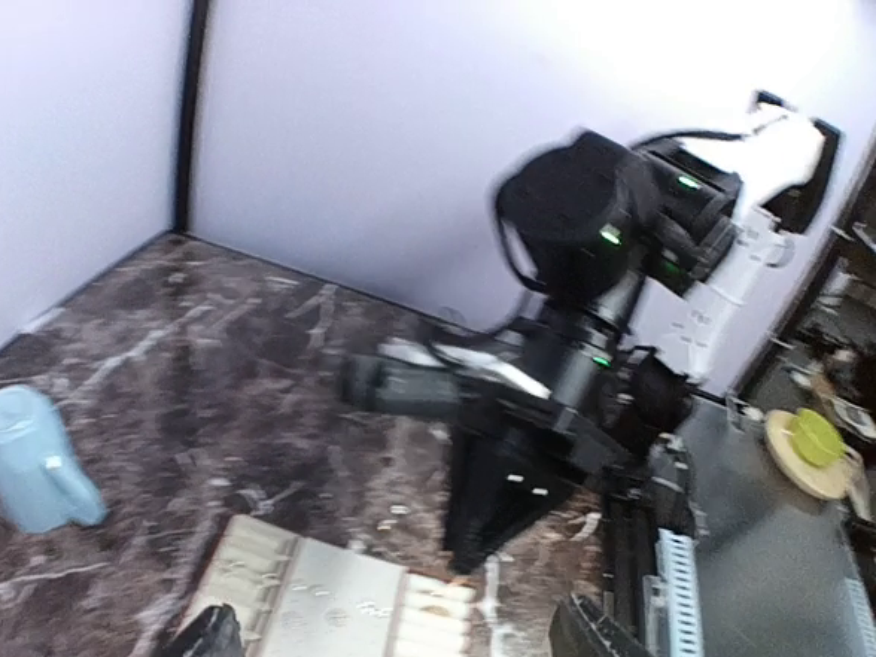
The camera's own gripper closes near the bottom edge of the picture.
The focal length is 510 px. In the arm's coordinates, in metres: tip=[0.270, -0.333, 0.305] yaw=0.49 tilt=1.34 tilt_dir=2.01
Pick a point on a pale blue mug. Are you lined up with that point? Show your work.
Pale blue mug: pixel (27, 461)
Where the gripper would land if lowered vertically: below the picture
Offset right in the picture ≈ -0.234 m
Offset up in the picture ≈ 0.161 m
Picture right, in the arm's axes = (cos(yaw), sin(yaw)) = (cos(0.49), sin(0.49)) = (0.882, 0.471)
Picture up, in the arm's axes = (-sin(yaw), cos(yaw)) = (-0.471, 0.882)
Move = offset right × picture right + offset up × picture up = -0.234 × (0.882, 0.471) + 0.161 × (-0.471, 0.882) = (-0.282, 0.032) m
Goal = tip + move = (0.270, -0.333) + (-0.282, 0.032) = (-0.012, -0.301) m
Distance to move = √((-0.282)² + 0.032²) = 0.284 m
Lined up (within 0.02 m)? 0.284 ≥ 0.02, so no
